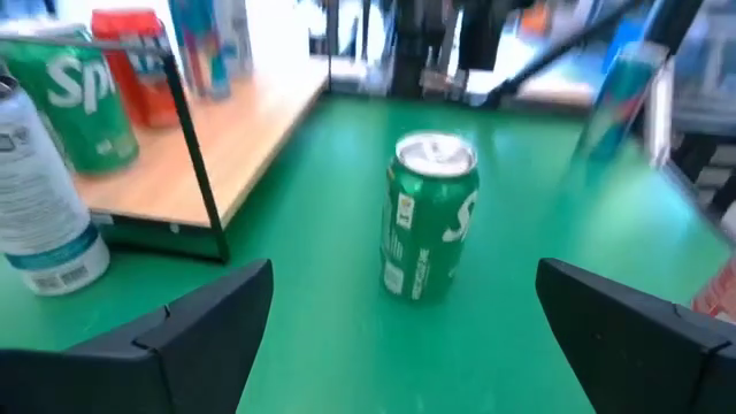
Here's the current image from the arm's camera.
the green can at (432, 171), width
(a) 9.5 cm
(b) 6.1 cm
b

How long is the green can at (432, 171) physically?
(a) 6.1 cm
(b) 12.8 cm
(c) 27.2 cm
b

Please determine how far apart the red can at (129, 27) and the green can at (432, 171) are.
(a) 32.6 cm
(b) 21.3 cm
a

